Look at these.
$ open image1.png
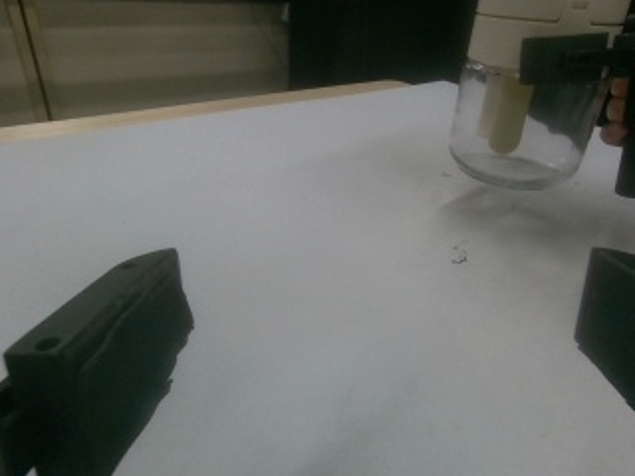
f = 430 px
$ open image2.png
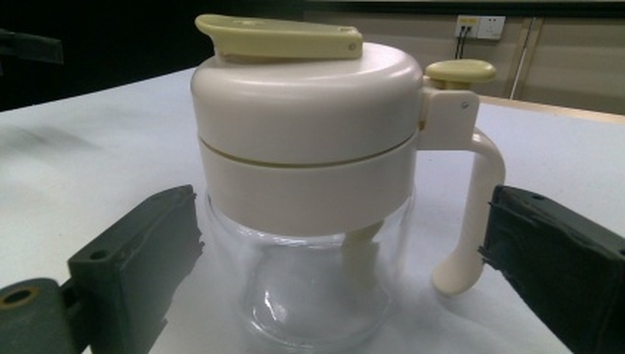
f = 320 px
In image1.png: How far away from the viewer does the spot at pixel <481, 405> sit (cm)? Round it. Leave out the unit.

17

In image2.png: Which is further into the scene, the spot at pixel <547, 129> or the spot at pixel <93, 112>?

spot at pixel <93, 112>

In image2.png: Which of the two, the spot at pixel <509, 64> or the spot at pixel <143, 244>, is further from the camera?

spot at pixel <509, 64>

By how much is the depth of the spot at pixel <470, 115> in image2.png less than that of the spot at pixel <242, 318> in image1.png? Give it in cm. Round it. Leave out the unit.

11

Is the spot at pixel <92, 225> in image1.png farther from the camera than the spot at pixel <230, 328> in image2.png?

yes

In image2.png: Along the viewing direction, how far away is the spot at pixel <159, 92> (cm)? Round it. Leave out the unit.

50

